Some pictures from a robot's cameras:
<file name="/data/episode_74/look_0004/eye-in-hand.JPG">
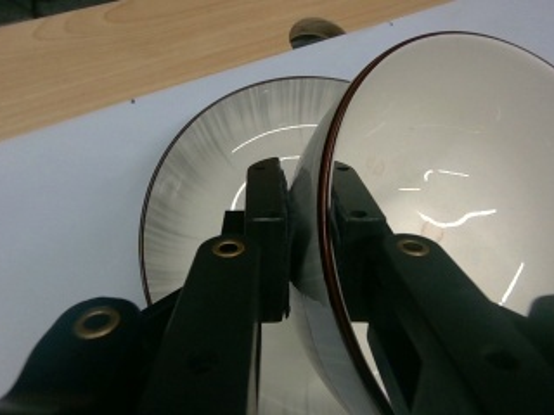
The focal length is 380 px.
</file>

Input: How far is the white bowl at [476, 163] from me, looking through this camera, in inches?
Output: about 5.1 in
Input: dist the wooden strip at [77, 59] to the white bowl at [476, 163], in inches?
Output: about 9.7 in
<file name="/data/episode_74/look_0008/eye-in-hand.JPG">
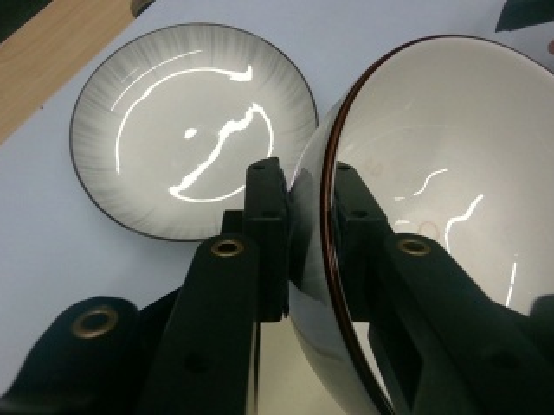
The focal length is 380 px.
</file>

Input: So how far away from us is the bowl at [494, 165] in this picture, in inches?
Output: about 5.1 in
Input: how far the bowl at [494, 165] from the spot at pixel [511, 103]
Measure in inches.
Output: about 0.9 in
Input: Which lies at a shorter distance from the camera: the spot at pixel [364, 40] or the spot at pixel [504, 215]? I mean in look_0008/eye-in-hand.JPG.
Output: the spot at pixel [504, 215]
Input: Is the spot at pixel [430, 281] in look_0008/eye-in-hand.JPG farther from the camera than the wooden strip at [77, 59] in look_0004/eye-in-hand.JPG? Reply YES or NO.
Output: NO
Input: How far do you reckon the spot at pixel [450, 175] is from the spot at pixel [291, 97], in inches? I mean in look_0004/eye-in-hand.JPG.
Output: about 4.2 in
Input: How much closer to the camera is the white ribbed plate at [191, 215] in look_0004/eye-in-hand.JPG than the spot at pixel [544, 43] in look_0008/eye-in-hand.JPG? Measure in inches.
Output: 6.2 in
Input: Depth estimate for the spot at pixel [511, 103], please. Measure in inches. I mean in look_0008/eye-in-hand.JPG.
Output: about 4.5 in
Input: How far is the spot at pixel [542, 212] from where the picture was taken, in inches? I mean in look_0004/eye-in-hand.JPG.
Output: about 4.7 in
